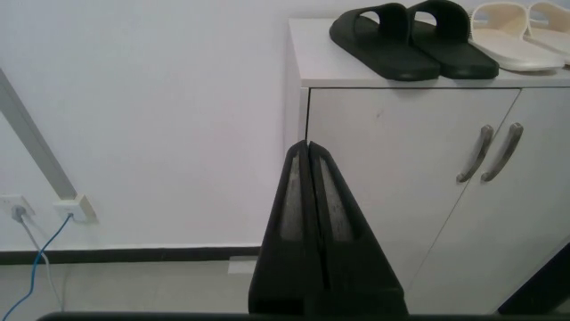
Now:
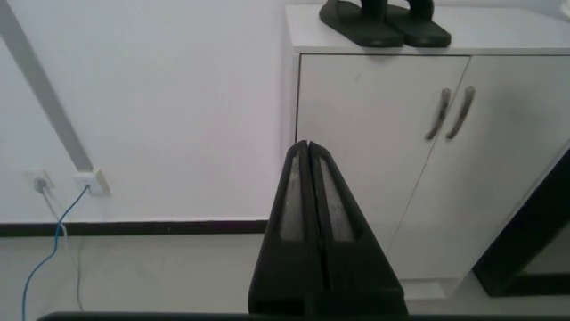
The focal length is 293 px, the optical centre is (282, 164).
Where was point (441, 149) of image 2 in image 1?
[474, 191]
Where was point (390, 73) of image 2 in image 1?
[420, 109]
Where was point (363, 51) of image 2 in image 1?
[388, 84]
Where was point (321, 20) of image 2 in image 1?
[332, 40]
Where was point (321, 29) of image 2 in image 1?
[334, 52]
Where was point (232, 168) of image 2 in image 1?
[229, 194]
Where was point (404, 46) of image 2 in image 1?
[440, 78]
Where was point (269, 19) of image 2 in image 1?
[270, 33]
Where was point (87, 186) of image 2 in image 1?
[70, 215]
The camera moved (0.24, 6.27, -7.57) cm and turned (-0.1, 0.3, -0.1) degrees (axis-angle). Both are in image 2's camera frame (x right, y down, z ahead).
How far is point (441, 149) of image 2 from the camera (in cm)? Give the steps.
Match in image 1: (474, 191)
Lens distortion: small
With the camera's turn undone = (474, 191) rotated by (0.1, -0.3, 0.1) degrees = (472, 191)
Parallax in y = 191 - 149 = 42 px
Pixels from centre = 191 - 164 = 27 px
Depth = (focal length · move down - pixels from centre · move ahead) / parallax = (293 · 6.27 - 27 · (-7.57)) / 42 = (1837.11 - (-204.39)) / 42 = 2041.5 / 42 = 48.6 cm
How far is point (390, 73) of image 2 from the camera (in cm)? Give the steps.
Match in image 1: (420, 109)
Lens distortion: small
With the camera's turn undone = (420, 109) rotated by (0.1, -0.3, 0.1) degrees = (418, 109)
Parallax in y = 109 - 73 = 36 px
Pixels from centre = 109 - 164 = -55 px
Depth = (focal length · move down - pixels from centre · move ahead) / parallax = (293 · 6.27 - (-55) · (-7.57)) / 36 = (1837.11 - 416.35) / 36 = 1420.76 / 36 = 39.5 cm
